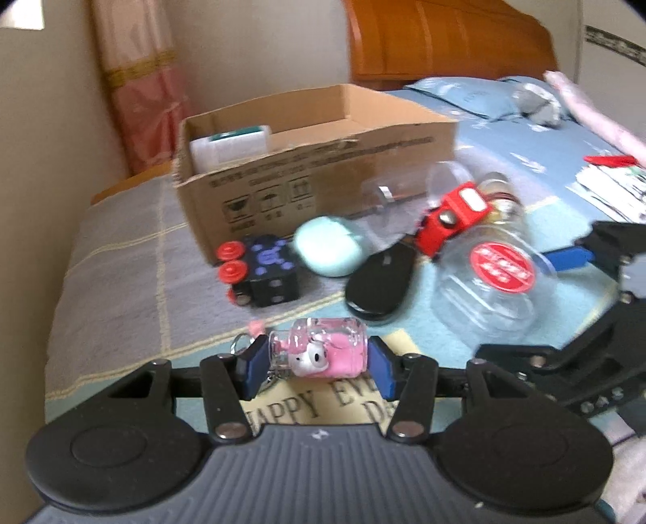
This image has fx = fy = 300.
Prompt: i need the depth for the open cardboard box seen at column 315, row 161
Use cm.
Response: 21.0 cm.

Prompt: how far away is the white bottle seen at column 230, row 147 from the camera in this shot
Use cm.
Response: 27.6 cm.

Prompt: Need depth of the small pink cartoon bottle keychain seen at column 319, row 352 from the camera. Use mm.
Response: 131 mm.

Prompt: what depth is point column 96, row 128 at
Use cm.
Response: 52.9 cm.

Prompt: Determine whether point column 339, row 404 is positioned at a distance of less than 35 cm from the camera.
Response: Yes.

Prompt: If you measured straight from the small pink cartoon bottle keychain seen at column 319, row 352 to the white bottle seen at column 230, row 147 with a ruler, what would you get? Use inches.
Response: 9.2 in.

